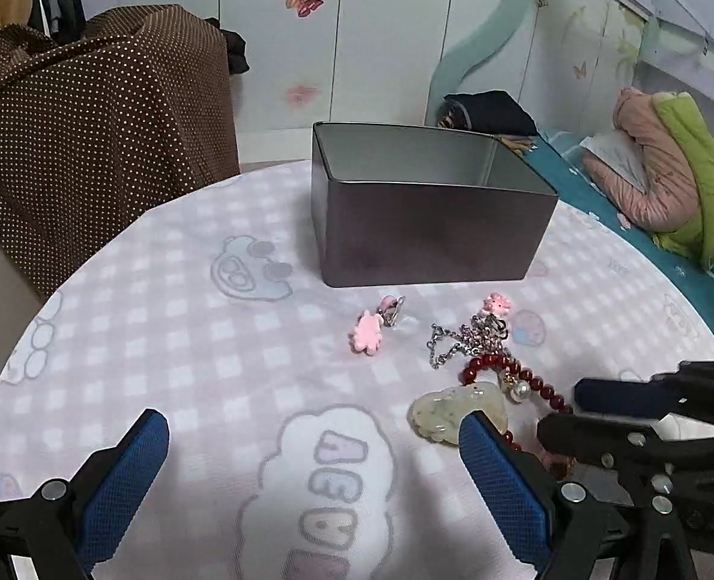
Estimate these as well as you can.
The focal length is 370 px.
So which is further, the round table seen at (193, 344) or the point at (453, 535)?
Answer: The round table seen at (193, 344)
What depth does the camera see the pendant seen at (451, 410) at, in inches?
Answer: 6.2 inches
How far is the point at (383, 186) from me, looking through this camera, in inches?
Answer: 6.9 inches
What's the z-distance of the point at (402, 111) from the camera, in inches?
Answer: 51.5 inches
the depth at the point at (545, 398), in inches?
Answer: 6.7 inches
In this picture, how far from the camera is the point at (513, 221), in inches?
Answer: 8.0 inches
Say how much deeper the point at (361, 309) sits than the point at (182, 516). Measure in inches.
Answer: 3.7 inches
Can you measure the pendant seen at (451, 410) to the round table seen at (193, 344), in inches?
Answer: 5.2 inches
